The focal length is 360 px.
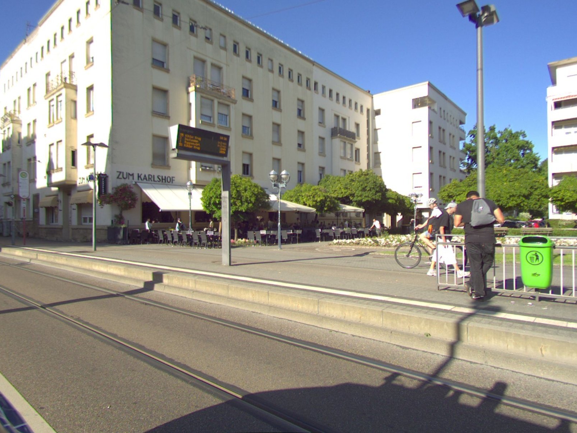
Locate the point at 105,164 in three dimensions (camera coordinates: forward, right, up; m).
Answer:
(22.71, -11.72, 3.25)

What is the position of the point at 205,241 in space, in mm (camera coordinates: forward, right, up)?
(18501, -4337, -1282)

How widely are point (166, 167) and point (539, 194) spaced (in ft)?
95.0

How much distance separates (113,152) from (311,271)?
1856cm

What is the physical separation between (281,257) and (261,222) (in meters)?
16.1

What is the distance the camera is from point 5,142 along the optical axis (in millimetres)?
36133

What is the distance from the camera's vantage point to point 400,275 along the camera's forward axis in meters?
8.41

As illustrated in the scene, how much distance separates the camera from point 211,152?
9335mm

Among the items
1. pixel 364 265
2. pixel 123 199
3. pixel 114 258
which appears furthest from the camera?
pixel 123 199

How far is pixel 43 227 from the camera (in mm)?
29997

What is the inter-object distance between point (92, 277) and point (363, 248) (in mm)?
12538

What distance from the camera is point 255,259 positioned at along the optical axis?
12658mm

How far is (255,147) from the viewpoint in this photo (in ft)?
106

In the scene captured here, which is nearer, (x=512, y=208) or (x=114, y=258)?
(x=114, y=258)

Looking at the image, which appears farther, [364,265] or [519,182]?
[519,182]

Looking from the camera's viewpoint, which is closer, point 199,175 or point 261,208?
point 261,208

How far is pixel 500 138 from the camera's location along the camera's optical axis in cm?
7009

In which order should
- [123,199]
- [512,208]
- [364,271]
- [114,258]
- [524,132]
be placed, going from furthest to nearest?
[524,132], [512,208], [123,199], [114,258], [364,271]

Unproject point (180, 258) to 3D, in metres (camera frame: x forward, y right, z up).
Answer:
(12.43, -3.76, -1.42)

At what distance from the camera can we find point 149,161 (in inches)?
957

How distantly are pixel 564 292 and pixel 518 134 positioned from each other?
2966 inches

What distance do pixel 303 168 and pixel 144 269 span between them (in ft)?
100

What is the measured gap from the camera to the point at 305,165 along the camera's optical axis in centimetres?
3826
